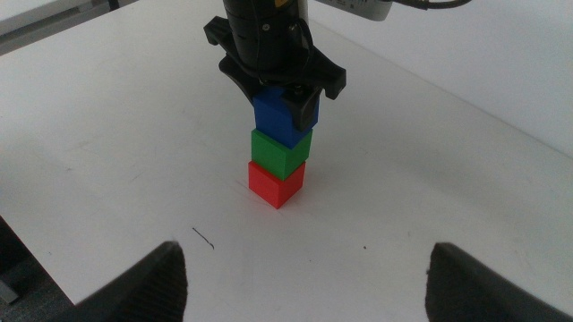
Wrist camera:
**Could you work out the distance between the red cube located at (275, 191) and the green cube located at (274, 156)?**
About 2.2 in

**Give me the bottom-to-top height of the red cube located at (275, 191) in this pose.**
About 2.0 in

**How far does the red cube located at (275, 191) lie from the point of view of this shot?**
About 18.7 in

